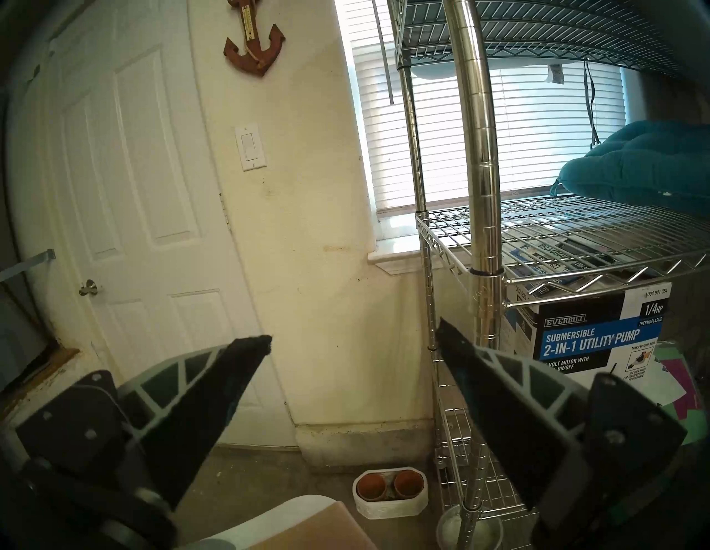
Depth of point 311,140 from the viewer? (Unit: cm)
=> 67.2 centimetres
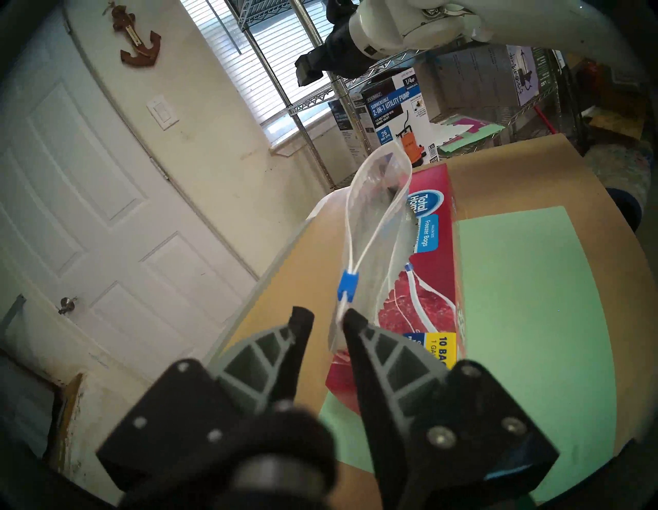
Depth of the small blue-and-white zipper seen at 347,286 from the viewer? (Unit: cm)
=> 14.4 centimetres
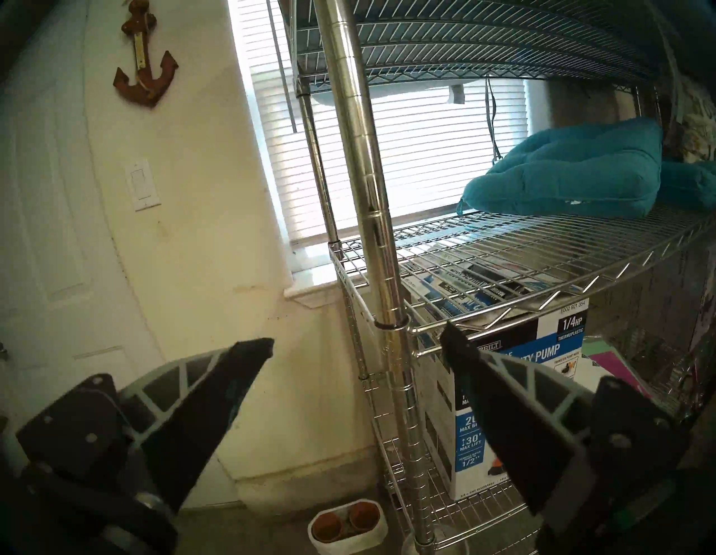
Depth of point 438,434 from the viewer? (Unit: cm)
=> 38.4 centimetres
